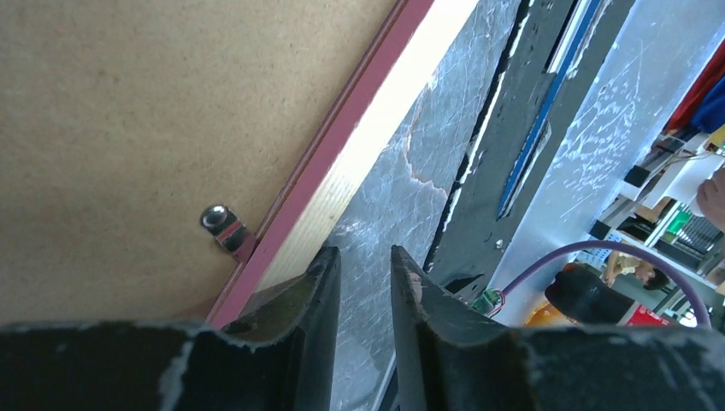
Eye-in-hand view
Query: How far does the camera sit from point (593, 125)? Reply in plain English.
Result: Close to 300 mm.
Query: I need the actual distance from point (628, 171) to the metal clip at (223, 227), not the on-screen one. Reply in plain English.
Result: Best guess: 665 mm.
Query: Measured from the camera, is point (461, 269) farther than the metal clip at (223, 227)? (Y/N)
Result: Y
